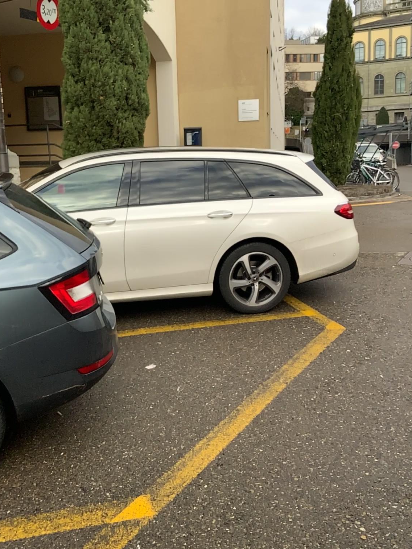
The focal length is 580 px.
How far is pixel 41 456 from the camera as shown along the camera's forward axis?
296cm

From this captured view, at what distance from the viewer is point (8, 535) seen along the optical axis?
2377 mm

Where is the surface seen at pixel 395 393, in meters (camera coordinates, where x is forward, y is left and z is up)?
(3.59, -1.14, -0.72)

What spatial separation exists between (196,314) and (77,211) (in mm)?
1336

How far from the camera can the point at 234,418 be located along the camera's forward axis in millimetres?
3352

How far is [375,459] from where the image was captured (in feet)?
9.55

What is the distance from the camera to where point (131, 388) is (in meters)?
3.74

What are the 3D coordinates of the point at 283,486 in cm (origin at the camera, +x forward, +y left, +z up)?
(270, -35, -96)

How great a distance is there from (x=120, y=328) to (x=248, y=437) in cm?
191

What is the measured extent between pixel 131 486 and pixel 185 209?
2712 mm

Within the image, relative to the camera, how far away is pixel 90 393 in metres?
3.63

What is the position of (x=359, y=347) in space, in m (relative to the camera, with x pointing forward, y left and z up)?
(4.33, -1.13, -0.53)

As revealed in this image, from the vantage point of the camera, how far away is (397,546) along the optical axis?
233 cm

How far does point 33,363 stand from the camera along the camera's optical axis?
2.74m

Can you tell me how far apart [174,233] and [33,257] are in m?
2.22

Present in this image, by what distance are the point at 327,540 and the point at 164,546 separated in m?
0.64

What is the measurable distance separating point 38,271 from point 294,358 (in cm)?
210

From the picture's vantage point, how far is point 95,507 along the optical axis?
8.37 feet
